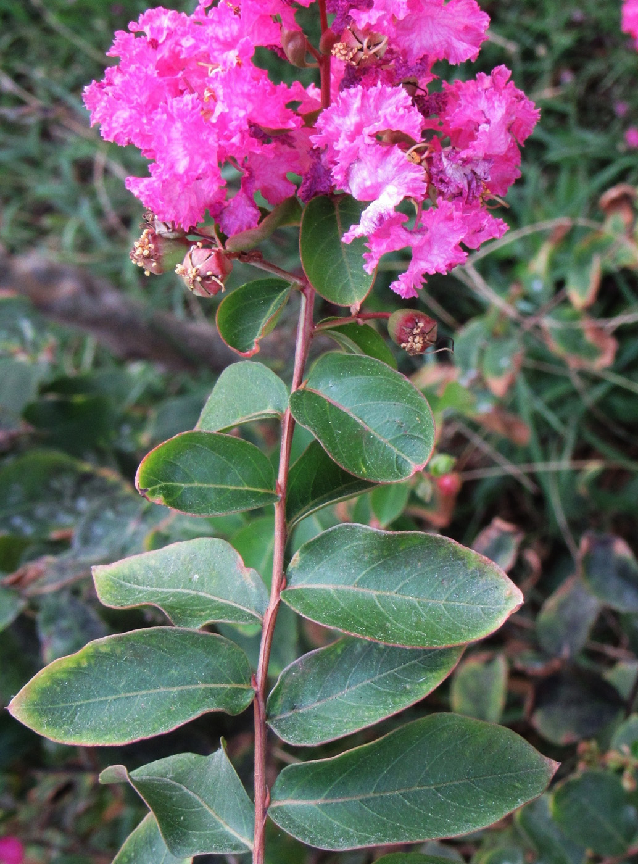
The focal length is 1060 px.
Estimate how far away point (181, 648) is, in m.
0.217
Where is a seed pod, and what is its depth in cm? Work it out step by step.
Position in the image: (205, 270)
Opposite edges: (197, 243), (211, 296)
Size in the image = √((211 - 197)² + (296 - 243)²) = 55 px
Physical size ≈ 1.1 cm
Depth = focal length · physical size / size in the image = 1060 · 1.1 / 55 = 21.2 cm
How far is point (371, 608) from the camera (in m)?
0.204
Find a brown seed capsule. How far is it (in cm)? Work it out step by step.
Position in the image: (157, 252)
Opposite edges: (129, 254), (187, 247)
Size in the image = √((187 - 129)² + (254 - 247)²) = 58 px
Physical size ≈ 1.2 cm
Depth = focal length · physical size / size in the image = 1060 · 1.2 / 58 = 21.9 cm
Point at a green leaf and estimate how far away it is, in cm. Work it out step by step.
Position in the image: (411, 786)
Opposite edges: (268, 812), (551, 760)
Size in the image = √((551 - 268)² + (812 - 760)²) = 288 px
Physical size ≈ 5.7 cm
Depth = focal length · physical size / size in the image = 1060 · 5.7 / 288 = 21.0 cm
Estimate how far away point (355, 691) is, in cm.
21.2
